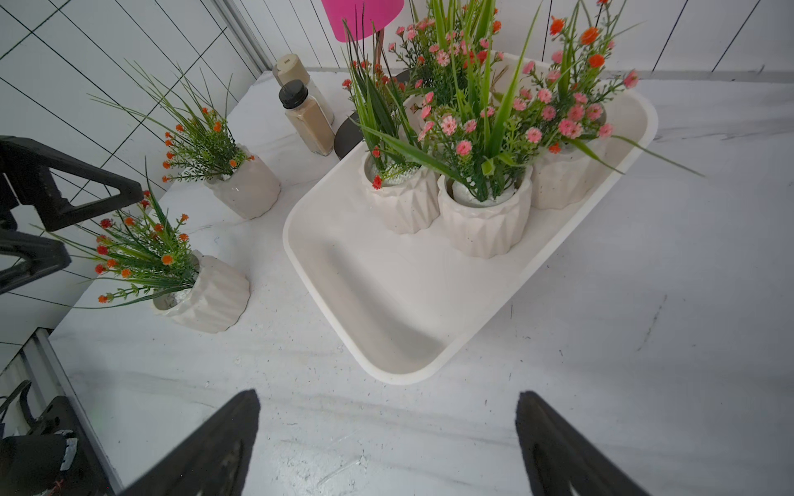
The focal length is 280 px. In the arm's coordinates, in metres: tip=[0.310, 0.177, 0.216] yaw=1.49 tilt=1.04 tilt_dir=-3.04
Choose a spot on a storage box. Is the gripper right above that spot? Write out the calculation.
Storage box: pixel (387, 300)
Spot straight below the gripper: (450, 422)
Gap right in the picture: about -0.061 m
Gap up in the picture: about 0.116 m
Picture right, in the arm's axes = (cos(yaw), sin(yaw)) = (cos(1.49), sin(1.49)) = (0.081, 0.997)
Picture up, in the arm's axes = (-sin(yaw), cos(yaw)) = (-0.997, 0.081)
Move = gap right * picture right + gap up * picture up = -0.061 * (0.081, 0.997) + 0.116 * (-0.997, 0.081) = (-0.121, -0.051) m
Goal = tip + move = (0.310, 0.177) + (-0.121, -0.051) = (0.189, 0.126) m
Length of the move = sqrt((-0.121)^2 + (-0.051)^2) = 0.131 m
Lined up (within 0.02 m)? 0.131 >= 0.02, so no
